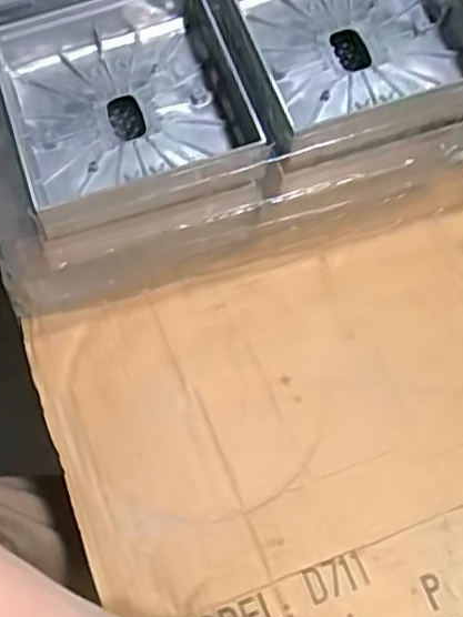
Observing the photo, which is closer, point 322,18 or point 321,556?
point 321,556

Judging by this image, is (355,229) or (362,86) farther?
(355,229)

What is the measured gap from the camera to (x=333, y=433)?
0.452 metres

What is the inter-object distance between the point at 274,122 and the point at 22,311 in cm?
20.7

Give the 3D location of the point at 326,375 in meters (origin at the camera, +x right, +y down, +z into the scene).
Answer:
(0.062, 0.044, 0.466)

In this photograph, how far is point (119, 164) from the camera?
431 mm

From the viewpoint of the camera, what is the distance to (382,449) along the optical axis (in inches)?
17.61

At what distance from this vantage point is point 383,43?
471 mm

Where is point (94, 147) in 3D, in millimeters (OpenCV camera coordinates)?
(-84, -99, 431)

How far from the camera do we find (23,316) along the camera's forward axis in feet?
1.552

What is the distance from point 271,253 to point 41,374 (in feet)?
0.586

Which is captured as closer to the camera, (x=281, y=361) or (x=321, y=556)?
(x=321, y=556)

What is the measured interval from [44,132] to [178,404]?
0.629 feet

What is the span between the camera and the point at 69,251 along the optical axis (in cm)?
42.3

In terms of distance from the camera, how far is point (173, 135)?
0.441m

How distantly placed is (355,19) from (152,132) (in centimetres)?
15.9

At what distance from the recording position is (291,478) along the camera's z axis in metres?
0.441

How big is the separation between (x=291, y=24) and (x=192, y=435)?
0.914 feet

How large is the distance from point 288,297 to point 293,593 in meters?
0.190

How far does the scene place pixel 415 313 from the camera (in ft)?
1.596

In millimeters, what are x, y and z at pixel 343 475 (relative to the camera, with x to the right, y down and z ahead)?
(69, 104, 441)
